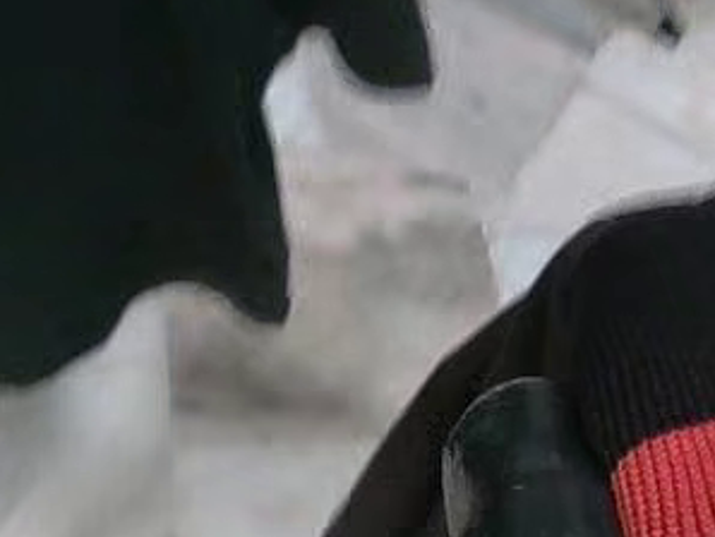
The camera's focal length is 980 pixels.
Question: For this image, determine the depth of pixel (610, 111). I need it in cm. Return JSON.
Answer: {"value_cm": 106.0}

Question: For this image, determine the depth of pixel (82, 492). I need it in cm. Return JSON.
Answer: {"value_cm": 85.2}

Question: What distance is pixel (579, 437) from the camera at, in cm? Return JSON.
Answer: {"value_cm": 7.4}

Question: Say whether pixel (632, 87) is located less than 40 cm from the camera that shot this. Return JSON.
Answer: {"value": false}

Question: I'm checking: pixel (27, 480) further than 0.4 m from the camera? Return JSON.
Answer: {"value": true}

